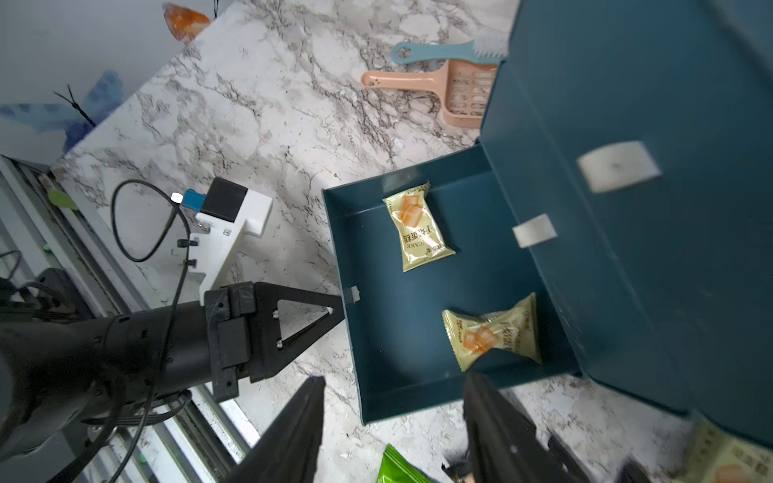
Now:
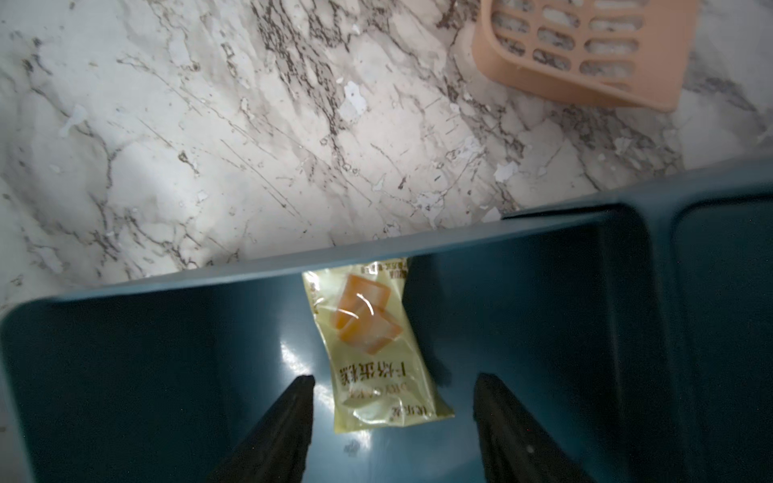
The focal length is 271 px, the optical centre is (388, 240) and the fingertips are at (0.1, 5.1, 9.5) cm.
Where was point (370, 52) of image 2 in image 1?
[402, 127]
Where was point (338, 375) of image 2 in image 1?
[403, 240]
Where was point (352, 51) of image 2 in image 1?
[395, 128]
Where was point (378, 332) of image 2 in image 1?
[417, 214]
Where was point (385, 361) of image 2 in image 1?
[421, 228]
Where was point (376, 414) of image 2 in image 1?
[420, 253]
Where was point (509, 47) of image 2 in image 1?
[459, 113]
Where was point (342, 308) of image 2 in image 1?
[402, 210]
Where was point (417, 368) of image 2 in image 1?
[432, 225]
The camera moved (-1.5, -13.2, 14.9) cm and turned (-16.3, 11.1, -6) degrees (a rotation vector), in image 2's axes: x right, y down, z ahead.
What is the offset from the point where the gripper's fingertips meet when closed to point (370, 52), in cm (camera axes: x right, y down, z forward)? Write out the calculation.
Match in image 1: (402, 127)
Lens distortion: small, but non-square pixels can throw off triangulation
Depth by eye ≈ 13.0 cm
Right of the camera ≈ -0.9 cm
Down from the camera ≈ -8.4 cm
Offset = (right, down, depth) - fingertips = (-0.9, -8.4, 13.0) - (0.1, 5.1, 9.5) = (-1.0, -13.5, 3.5) cm
Between the fingers? no
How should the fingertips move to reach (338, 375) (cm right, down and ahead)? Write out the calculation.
Match in image 1: (403, 240)
Lens distortion: small
With the camera's turn undone = (403, 240) rotated by (16.3, -11.1, 6) degrees = (354, 159)
Shift in y = 159 - 375 = -216 px
Pixels from centre = 159 - 240 = -81 px
Depth = (focal length × move down - pixels from centre × move ahead) / shift = (271 × (-13.2) - (-81) × 14.9) / (-216) = (-3577.2 - (-1206.9)) / (-216) = -2370.3 / (-216) = 11.0 cm
Right of the camera ≈ -2.0 cm
Down from the camera ≈ 5.1 cm
Offset = (right, down, depth) - fingertips = (-2.0, 5.1, 11.0) - (0.1, 5.1, 9.5) = (-2.1, 0.0, 1.5) cm
Between the fingers? maybe
